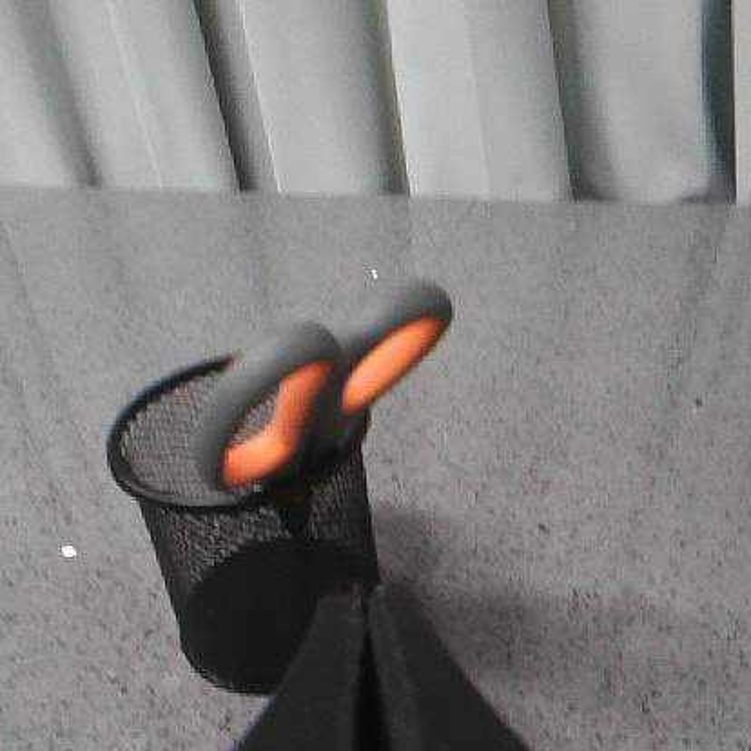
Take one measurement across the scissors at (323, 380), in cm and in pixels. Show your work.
Actual size ≈ 7.6 cm
Opposite edges: (195, 458), (450, 305)
Size in pixels = √((450 − 195)² + (458 − 305)²) = 297 px
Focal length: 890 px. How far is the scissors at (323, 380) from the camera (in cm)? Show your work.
Distance from the camera = focal length × actual size / size in pixels = 890 × 7.6 / 297 = 22.8 cm
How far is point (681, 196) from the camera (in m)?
0.686
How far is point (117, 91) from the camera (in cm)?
77.0
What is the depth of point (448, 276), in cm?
58.9
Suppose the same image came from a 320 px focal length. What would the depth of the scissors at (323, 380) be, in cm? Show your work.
Distance from the camera = focal length × actual size / size in pixels = 320 × 7.6 / 297 = 8.2 cm
